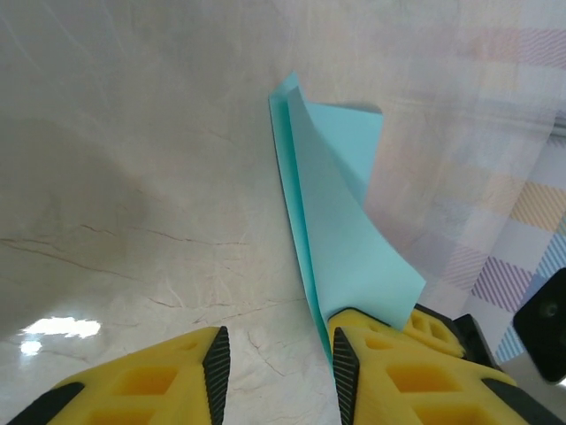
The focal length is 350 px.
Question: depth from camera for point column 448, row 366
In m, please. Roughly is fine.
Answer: 0.07

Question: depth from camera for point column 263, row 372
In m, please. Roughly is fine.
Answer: 0.18

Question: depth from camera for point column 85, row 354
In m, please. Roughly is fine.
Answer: 0.10

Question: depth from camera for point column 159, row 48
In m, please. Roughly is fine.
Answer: 0.08

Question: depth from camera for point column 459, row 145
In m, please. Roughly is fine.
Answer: 0.28

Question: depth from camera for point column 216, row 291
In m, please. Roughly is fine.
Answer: 0.13

